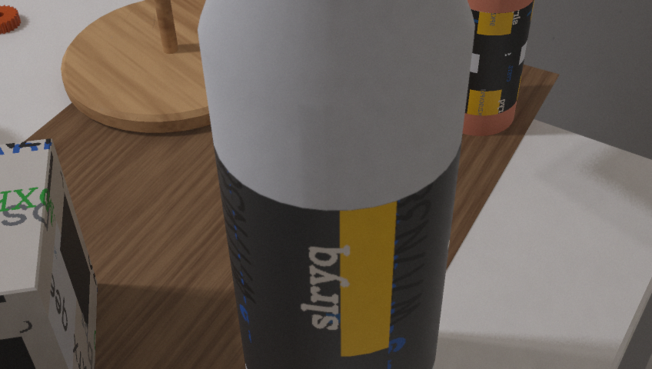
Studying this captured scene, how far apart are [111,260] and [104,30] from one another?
0.191 meters

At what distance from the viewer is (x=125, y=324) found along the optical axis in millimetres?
389

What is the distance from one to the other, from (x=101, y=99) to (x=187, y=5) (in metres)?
0.109

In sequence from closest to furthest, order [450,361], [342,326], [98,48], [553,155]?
1. [342,326]
2. [450,361]
3. [553,155]
4. [98,48]

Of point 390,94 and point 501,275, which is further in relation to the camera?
point 501,275

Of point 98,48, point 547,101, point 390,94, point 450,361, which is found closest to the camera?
point 390,94

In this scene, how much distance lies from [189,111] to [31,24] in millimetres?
172

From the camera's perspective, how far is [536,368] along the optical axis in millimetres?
368

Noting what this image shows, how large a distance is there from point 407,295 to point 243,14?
106 millimetres

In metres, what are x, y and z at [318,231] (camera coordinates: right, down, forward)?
(-0.002, 0.013, 0.235)

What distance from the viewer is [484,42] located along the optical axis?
44.0 cm

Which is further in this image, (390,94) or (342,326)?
(342,326)

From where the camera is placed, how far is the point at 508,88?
0.464m

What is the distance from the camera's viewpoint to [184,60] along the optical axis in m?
0.519

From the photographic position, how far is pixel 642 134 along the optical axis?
813mm

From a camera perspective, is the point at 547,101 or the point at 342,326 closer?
the point at 342,326

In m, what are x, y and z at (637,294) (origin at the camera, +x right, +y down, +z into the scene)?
(0.147, 0.052, 0.397)

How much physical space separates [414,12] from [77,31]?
0.420m

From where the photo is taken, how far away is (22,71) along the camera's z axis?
539mm

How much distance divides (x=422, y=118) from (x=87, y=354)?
0.210 m

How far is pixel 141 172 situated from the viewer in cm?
46.5

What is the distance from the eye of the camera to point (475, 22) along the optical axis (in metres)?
0.434

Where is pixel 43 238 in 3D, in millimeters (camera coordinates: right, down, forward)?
(-103, 20, 305)
